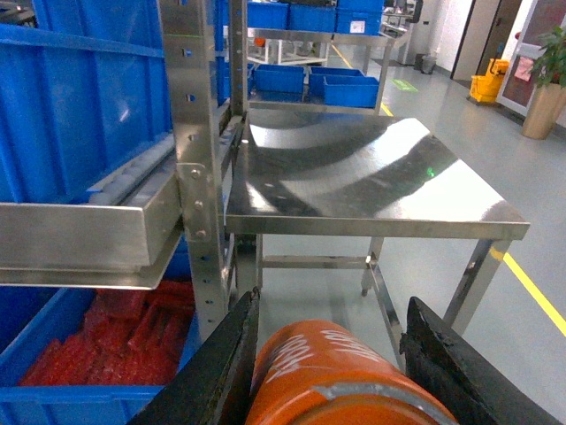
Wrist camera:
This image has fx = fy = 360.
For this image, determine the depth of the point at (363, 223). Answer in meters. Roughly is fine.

0.62 meters.

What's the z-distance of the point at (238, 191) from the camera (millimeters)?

669 millimeters.

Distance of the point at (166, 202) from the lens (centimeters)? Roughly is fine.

44 centimeters.

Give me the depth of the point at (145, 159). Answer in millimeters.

546 millimeters.

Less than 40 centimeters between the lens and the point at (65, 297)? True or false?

False.

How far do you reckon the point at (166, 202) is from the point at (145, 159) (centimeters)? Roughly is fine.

15 centimeters.

